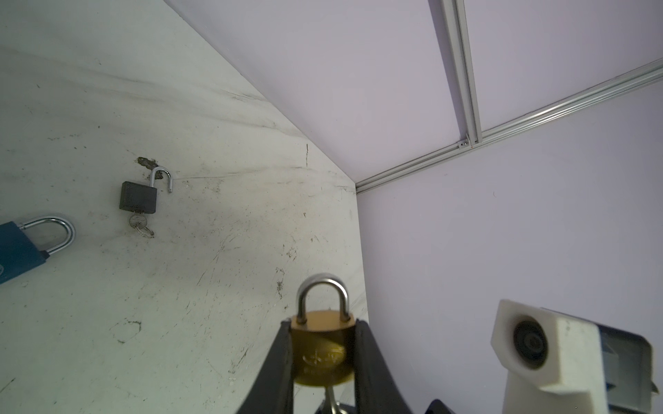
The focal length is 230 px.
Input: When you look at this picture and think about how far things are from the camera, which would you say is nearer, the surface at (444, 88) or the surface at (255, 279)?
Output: surface at (255, 279)
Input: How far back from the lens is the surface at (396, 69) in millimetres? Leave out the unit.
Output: 511
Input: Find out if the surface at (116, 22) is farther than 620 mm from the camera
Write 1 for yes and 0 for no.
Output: 0
